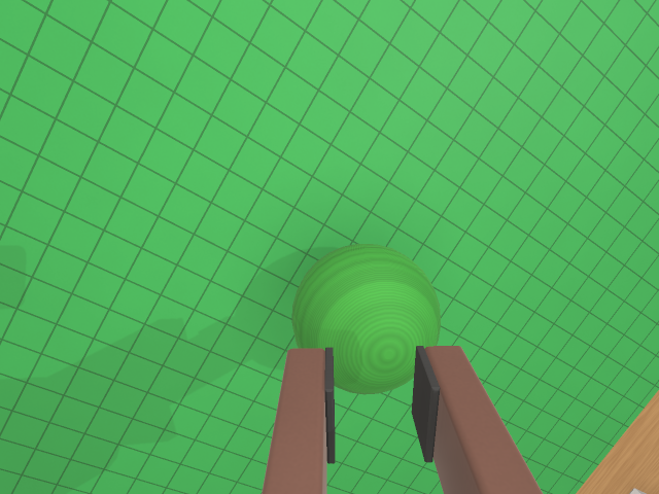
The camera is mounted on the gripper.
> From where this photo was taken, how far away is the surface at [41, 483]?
17.9 cm
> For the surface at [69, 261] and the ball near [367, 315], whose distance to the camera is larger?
the surface at [69, 261]
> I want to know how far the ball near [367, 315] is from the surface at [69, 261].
12.8 cm
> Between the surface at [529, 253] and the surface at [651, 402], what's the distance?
135.9 cm
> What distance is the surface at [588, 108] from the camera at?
17.9 cm
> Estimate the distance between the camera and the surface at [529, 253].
19.4 cm
